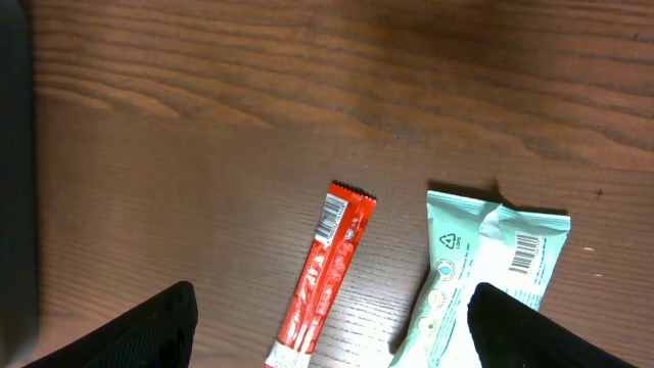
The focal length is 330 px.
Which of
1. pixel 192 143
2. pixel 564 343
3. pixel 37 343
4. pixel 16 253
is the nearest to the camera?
pixel 564 343

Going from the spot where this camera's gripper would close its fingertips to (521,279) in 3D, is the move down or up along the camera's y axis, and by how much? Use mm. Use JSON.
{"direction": "down", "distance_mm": 23}

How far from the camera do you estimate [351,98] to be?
22.4 cm

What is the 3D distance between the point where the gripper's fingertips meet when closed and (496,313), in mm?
44

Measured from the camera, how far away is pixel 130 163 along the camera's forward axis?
0.861 ft

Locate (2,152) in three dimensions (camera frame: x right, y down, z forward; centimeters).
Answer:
(-25.1, -2.5, 25.2)

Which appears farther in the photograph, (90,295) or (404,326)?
(90,295)

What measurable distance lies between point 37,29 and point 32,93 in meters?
0.052

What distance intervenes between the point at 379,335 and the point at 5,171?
1.023ft

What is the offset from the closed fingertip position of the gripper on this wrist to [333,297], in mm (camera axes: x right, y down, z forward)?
(4, 46, 139)

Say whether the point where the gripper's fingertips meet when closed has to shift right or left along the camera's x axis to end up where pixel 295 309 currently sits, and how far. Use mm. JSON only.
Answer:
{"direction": "left", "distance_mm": 23}

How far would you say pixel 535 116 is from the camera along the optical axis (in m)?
0.203

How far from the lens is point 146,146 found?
0.258 meters

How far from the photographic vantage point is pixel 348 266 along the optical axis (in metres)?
0.236

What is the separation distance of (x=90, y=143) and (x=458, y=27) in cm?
29.0

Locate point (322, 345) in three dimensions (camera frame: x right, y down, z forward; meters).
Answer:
(-0.005, 0.120, 0.247)

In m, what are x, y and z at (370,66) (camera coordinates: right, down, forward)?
(0.027, -0.078, 0.220)

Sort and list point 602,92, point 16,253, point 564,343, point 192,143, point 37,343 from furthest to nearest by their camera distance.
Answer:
point 37,343, point 16,253, point 192,143, point 602,92, point 564,343

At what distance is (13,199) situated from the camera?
0.866 feet

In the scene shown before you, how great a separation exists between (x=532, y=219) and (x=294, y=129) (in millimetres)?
164

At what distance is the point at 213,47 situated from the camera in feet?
0.785

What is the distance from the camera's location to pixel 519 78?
0.203 m

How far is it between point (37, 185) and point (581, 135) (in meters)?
0.415

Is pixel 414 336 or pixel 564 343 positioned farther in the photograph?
pixel 414 336

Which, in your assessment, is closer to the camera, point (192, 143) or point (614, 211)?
point (614, 211)

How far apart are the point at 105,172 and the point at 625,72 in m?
0.368

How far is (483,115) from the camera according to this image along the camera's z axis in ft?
0.686
